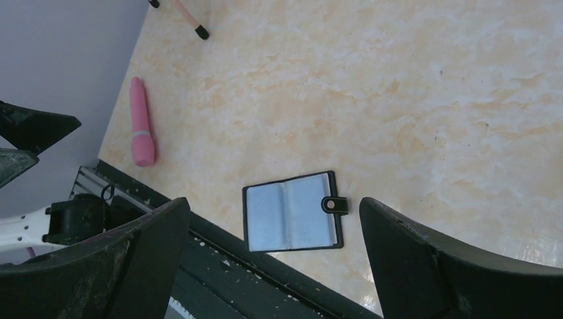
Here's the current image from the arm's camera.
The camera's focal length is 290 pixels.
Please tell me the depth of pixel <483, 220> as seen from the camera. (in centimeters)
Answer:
Around 30.2 cm
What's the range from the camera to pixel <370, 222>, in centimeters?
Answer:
Around 13.1 cm
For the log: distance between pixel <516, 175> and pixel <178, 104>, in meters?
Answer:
Around 0.573 m
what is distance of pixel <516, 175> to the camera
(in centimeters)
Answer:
Around 29.5 cm
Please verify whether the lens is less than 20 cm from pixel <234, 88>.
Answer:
Nope
